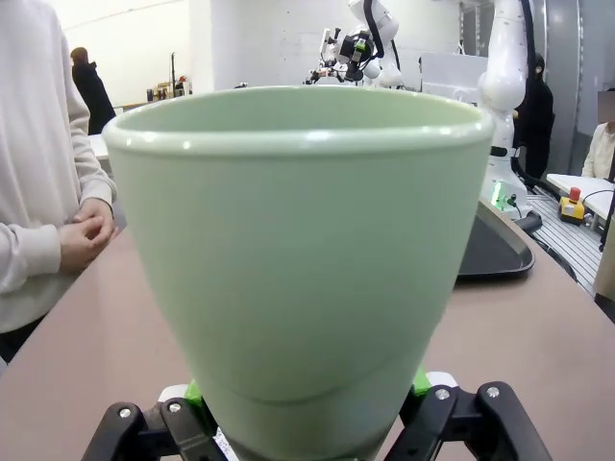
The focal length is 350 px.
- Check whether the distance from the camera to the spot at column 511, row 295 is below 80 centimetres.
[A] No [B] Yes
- [B]
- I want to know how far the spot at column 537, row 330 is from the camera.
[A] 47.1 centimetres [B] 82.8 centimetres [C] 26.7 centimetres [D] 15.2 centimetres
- [C]
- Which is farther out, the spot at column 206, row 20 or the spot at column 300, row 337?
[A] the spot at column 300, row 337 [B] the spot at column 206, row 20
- [B]
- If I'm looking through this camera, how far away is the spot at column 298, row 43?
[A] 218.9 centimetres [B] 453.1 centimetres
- [B]
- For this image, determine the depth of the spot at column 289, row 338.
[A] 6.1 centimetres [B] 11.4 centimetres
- [A]
